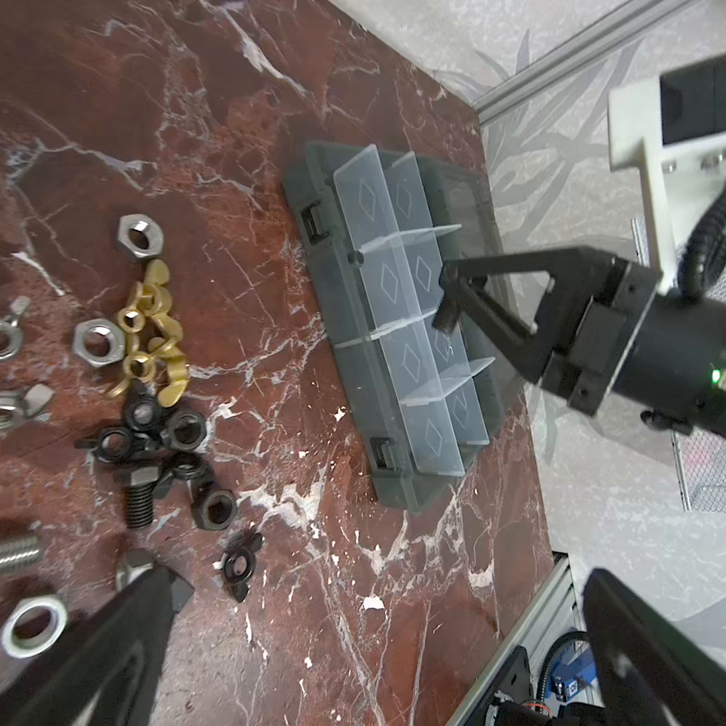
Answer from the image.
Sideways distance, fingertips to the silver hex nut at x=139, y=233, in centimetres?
14.8 centimetres left, approximately.

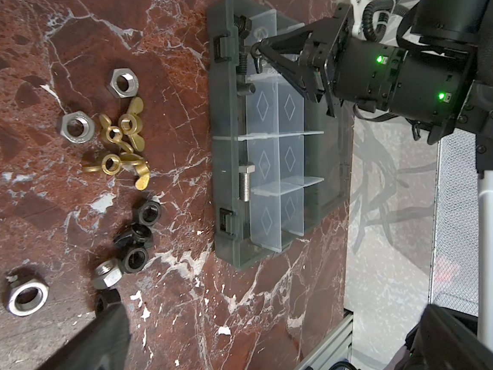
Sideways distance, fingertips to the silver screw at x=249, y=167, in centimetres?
3.2 centimetres left, approximately.

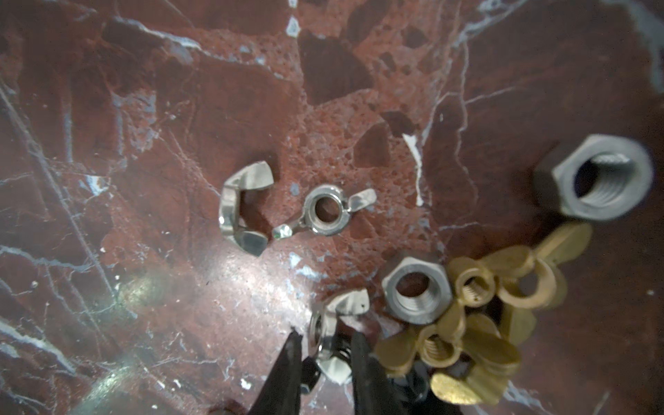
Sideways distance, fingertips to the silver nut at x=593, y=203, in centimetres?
8.8 centimetres right, approximately.

